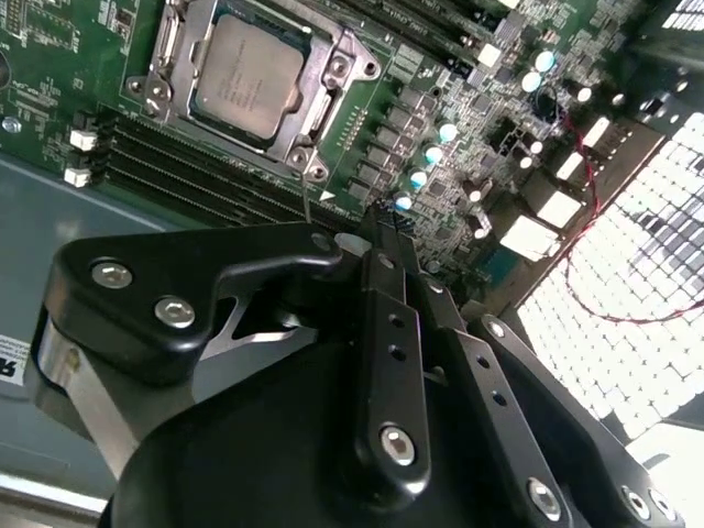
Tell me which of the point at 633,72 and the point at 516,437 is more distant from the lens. point at 633,72
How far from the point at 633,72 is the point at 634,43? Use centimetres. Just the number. 1.2
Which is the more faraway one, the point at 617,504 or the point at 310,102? point at 310,102
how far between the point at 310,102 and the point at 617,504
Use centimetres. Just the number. 18.0
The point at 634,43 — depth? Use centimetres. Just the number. 18.7
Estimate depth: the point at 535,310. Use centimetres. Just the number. 20.7
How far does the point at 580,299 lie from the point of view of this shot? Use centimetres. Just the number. 18.2
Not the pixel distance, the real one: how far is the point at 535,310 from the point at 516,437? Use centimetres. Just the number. 14.7
